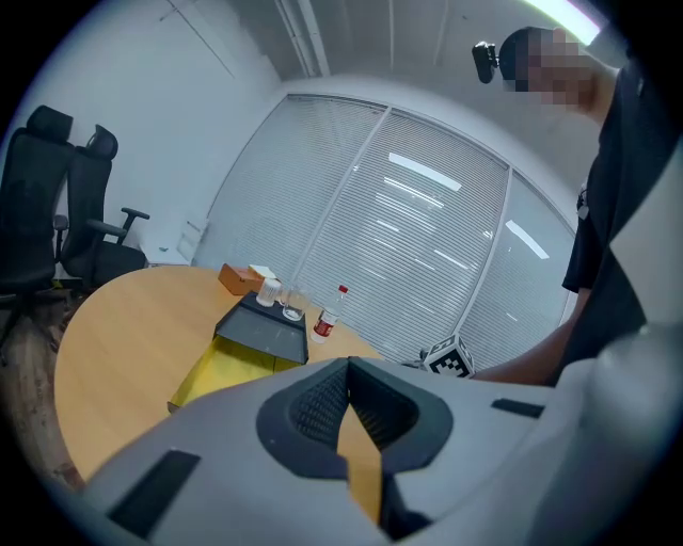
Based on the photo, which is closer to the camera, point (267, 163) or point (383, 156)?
point (383, 156)

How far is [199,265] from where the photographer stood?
3.869 ft

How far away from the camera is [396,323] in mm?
953

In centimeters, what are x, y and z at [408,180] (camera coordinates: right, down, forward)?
(43.1, -63.4, 95.0)

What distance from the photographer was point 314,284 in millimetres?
1031

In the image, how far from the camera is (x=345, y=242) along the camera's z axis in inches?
39.64

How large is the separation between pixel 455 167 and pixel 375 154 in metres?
0.59

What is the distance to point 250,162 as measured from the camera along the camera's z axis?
3.684 ft

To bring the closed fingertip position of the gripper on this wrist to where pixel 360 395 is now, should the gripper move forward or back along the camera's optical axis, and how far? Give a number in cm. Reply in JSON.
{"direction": "back", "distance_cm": 2.2}

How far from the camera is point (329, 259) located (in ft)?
3.34

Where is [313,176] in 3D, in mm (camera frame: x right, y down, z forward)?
(-221, -708, 1041)

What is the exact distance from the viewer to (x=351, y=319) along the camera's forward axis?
0.99 metres

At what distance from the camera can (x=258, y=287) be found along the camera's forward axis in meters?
0.65

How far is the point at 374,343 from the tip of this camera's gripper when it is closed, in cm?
96.1

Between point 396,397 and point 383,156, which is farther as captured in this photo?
point 383,156

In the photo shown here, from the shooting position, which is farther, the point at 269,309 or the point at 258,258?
the point at 258,258

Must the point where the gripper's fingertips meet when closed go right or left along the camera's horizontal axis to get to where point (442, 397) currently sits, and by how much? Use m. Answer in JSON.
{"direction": "right", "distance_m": 0.034}

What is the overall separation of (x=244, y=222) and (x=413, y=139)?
1.44 m

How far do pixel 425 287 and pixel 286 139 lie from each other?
5.207 ft

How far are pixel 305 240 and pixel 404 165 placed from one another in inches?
33.99

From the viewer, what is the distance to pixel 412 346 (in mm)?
933

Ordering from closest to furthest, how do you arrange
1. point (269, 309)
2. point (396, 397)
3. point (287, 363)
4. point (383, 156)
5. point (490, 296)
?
point (396, 397) < point (287, 363) < point (269, 309) < point (490, 296) < point (383, 156)

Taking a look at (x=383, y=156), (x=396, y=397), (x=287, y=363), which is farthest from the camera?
(x=383, y=156)

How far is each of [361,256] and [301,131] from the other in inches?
46.90

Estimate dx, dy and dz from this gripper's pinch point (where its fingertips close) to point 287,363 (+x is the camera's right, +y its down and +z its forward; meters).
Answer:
(-0.149, 0.169, 0.251)

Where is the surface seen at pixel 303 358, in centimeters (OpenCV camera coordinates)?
(-9.1, 18.9, 33.2)

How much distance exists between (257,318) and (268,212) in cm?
95.9
